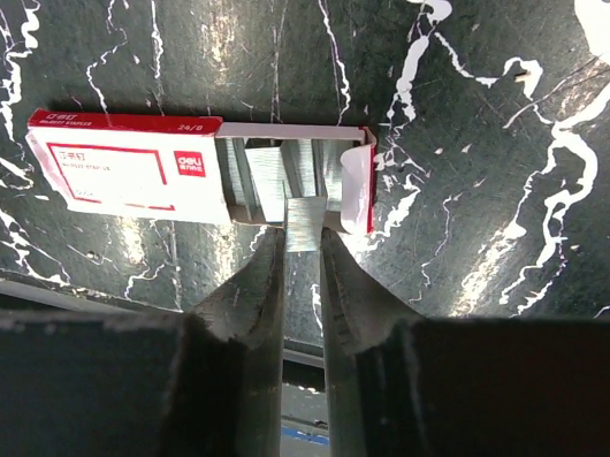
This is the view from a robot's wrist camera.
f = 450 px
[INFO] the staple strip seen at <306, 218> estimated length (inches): 0.7
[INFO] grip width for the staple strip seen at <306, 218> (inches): 0.5
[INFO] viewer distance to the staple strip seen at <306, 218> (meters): 0.148
